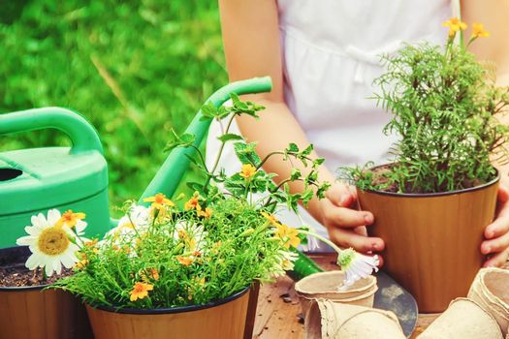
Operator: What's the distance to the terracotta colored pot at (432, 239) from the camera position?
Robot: ~1.56 meters.
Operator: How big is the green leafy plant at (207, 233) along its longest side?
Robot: ~0.26 meters.
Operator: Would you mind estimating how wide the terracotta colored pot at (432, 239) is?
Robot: ~0.14 meters.
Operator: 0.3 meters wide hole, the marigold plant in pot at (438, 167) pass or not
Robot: Yes.
